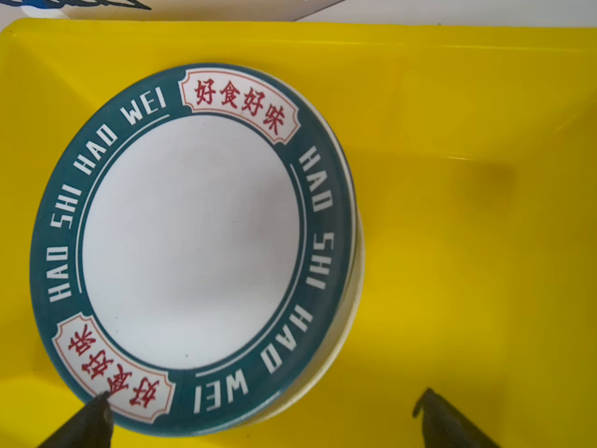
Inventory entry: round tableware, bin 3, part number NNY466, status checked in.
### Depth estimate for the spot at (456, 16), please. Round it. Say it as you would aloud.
twenty-seven centimetres

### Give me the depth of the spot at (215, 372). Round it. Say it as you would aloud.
fifteen centimetres

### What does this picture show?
A stack of round white plates or discs with a dark green lettered rim sits in a yellow container, with dark gripper tips at the bottom edge of the view.

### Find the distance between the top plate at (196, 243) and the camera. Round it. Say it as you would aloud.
seventeen centimetres

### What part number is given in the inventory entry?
NNY466

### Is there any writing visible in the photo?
Yes, there is writing visible.

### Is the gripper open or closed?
The gripper is open.

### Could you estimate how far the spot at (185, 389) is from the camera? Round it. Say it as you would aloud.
fifteen centimetres

